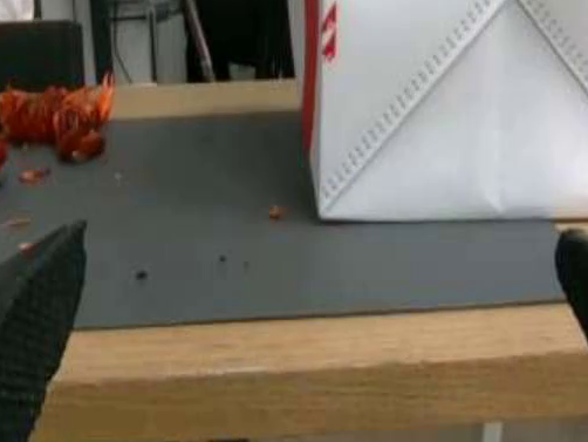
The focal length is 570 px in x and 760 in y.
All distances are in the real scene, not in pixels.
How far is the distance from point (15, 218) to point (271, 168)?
0.18 meters

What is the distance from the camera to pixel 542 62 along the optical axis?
298mm

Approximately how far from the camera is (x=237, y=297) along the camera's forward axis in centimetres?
24.5

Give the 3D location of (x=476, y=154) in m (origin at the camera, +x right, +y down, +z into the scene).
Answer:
(0.096, -0.027, 0.304)

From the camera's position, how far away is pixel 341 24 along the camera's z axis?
0.29m

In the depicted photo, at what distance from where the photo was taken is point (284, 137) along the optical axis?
501 mm

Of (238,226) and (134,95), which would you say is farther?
(134,95)

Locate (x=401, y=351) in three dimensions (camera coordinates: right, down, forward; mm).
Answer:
(38, 35, 205)

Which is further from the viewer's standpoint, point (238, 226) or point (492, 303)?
point (238, 226)

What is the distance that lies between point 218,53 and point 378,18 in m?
2.62

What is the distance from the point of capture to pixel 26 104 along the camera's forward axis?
0.51m

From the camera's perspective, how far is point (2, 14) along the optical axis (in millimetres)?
730

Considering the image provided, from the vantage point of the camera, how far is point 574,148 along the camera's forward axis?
302 mm

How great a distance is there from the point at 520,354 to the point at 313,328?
75 mm

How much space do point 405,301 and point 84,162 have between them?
1.020 feet

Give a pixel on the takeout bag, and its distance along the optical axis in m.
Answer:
[514,27], 0.296 m

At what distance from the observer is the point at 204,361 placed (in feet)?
0.67

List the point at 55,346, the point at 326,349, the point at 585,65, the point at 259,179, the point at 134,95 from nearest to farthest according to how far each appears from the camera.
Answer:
the point at 55,346 < the point at 326,349 < the point at 585,65 < the point at 259,179 < the point at 134,95
